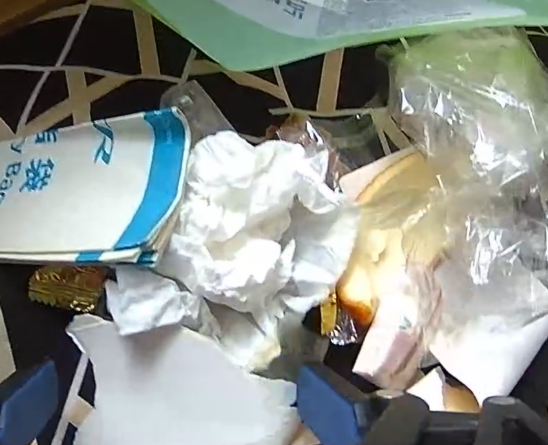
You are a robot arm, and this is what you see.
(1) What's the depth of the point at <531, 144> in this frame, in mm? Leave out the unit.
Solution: 158
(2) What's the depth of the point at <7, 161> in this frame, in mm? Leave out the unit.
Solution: 198
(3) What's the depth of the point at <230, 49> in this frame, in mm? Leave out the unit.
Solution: 188
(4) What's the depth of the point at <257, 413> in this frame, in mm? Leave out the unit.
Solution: 152
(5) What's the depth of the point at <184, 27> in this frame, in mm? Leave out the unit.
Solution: 178
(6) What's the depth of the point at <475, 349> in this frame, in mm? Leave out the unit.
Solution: 159
